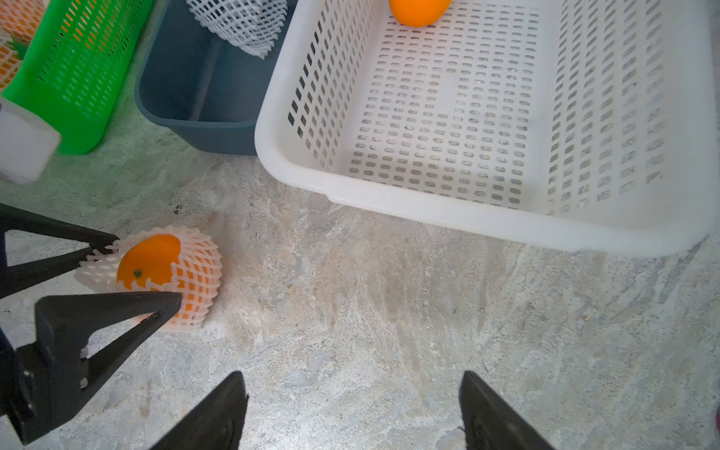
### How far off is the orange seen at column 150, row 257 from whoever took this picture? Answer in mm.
221 millimetres

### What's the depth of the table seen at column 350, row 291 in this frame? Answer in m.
0.246 metres

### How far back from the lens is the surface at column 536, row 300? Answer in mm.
226 millimetres

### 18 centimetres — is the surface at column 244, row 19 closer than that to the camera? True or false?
False

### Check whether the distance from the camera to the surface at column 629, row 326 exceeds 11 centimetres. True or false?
True

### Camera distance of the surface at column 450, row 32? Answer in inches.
11.7 inches

